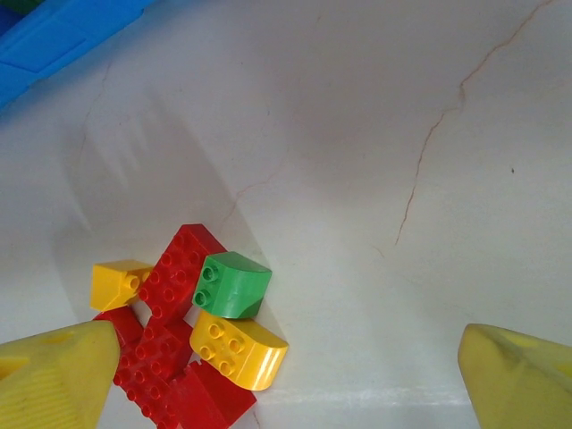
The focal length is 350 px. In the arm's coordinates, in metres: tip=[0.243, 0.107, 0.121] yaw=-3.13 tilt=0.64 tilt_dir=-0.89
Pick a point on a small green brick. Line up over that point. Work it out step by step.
Small green brick: pixel (233, 281)
Spot straight below the gripper: (371, 280)
Error right in the picture ≈ -0.075 m
Error up in the picture ≈ -0.004 m
Picture right, in the arm's axes = (cos(yaw), sin(yaw)) = (cos(-3.13), sin(-3.13)) = (-1.000, -0.012)
Picture up, in the arm's axes = (-sin(yaw), cos(yaw)) = (0.012, -1.000)
Move = error right · picture right + error up · picture up = -0.075 · (-1.000, -0.012) + (-0.004) · (0.012, -1.000) = (0.075, 0.005) m
New position = tip + move = (0.243, 0.107) + (0.075, 0.005) = (0.318, 0.112) m
Distance to move = √(0.075² + 0.005²) = 0.075 m
Already lined up (within 0.02 m)? 0.075 ≥ 0.02, so no
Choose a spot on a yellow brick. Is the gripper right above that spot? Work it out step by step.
Yellow brick: pixel (247, 353)
Spot straight below the gripper: (371, 280)
Error right in the picture ≈ -0.069 m
Error up in the picture ≈ -0.046 m
Picture right, in the arm's axes = (cos(yaw), sin(yaw)) = (cos(-3.13), sin(-3.13)) = (-1.000, -0.012)
Picture up, in the arm's axes = (-sin(yaw), cos(yaw)) = (0.012, -1.000)
Move = error right · picture right + error up · picture up = -0.069 · (-1.000, -0.012) + (-0.046) · (0.012, -1.000) = (0.068, 0.047) m
New position = tip + move = (0.243, 0.107) + (0.068, 0.047) = (0.311, 0.154) m
Distance to move = √(0.068² + 0.047²) = 0.083 m
Lined up (within 0.02 m)? 0.083 ≥ 0.02, so no
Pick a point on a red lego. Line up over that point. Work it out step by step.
Red lego: pixel (167, 290)
Spot straight below the gripper: (371, 280)
Error right in the picture ≈ -0.126 m
Error up in the picture ≈ -0.015 m
Picture right, in the arm's axes = (cos(yaw), sin(yaw)) = (cos(-3.13), sin(-3.13)) = (-1.000, -0.012)
Picture up, in the arm's axes = (-sin(yaw), cos(yaw)) = (0.012, -1.000)
Move = error right · picture right + error up · picture up = -0.126 · (-1.000, -0.012) + (-0.015) · (0.012, -1.000) = (0.126, 0.017) m
New position = tip + move = (0.243, 0.107) + (0.126, 0.017) = (0.369, 0.124) m
Distance to move = √(0.126² + 0.017²) = 0.127 m
Already lined up (within 0.02 m)? 0.127 ≥ 0.02, so no
